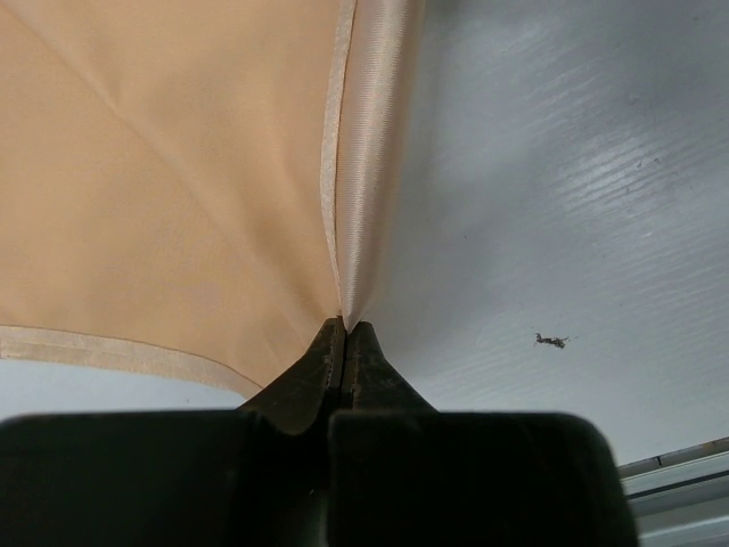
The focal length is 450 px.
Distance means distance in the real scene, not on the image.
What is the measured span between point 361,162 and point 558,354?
0.359ft

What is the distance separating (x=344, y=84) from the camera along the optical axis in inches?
5.97

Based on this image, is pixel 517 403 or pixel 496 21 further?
pixel 517 403

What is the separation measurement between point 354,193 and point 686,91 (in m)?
0.111

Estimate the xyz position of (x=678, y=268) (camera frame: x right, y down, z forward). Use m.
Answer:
(0.112, -0.004, 0.160)

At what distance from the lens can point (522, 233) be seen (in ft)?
0.536

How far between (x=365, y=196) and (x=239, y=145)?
53 mm

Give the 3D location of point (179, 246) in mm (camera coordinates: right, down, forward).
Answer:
(-81, -14, 191)

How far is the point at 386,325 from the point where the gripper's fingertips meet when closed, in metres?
0.041

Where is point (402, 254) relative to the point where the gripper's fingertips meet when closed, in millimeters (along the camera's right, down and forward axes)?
(19, -26, 25)

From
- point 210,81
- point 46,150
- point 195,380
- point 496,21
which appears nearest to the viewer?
point 496,21

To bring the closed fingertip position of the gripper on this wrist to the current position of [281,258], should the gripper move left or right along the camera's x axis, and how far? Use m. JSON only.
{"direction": "left", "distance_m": 0.029}

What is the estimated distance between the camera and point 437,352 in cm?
18.8

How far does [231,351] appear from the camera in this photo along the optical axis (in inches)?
8.14

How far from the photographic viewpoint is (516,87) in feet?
0.481

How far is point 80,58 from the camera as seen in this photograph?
0.545 ft

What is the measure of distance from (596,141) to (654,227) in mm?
37

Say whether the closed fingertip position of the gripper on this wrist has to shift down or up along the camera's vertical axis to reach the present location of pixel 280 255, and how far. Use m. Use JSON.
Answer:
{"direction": "up", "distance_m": 0.026}

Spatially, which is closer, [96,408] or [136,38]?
[136,38]

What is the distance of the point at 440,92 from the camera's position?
5.96 inches

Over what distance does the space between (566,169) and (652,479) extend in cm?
14.2

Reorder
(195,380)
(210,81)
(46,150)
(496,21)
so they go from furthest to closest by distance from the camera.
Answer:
1. (195,380)
2. (46,150)
3. (210,81)
4. (496,21)

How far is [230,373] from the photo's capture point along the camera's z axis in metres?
0.212

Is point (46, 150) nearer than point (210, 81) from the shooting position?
No

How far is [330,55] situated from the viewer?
0.492 feet

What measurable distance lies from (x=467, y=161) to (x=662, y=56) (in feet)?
0.217

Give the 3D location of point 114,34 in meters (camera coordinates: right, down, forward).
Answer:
(-0.093, -0.090, 0.161)
